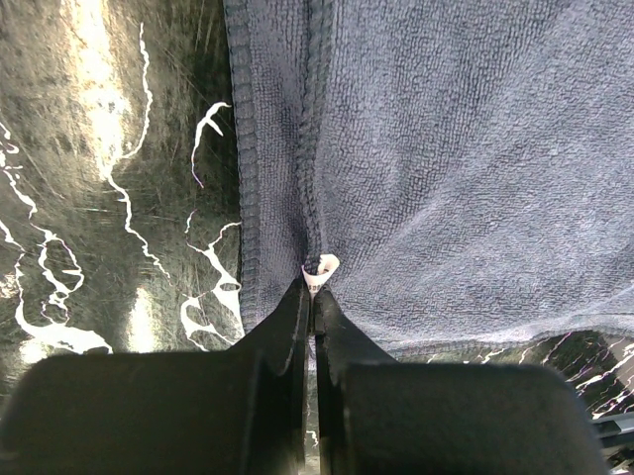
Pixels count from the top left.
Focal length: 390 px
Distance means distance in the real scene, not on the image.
Calculate the distance from the spot at pixel (2, 210) to the spot at pixel (203, 395). Reply in plain English.
About 11.5 cm, straight-line.
closer one? the spot at pixel (589, 114) / the spot at pixel (203, 395)
Reply in plain English.
The spot at pixel (203, 395) sits closer.
Is the spot at pixel (514, 127) less than 20 cm from the camera?
Yep
How far away does the spot at pixel (255, 252) sit from the point where this was shot? Reply in plain English.
Around 14.1 cm.
Can you measure the spot at pixel (189, 304) to the spot at pixel (255, 252)? Reply in plain English.
3.5 cm or so.
Looking at this photo, what's the depth of the spot at pixel (189, 304)? Reply in plain English.
It's about 15.0 cm away.
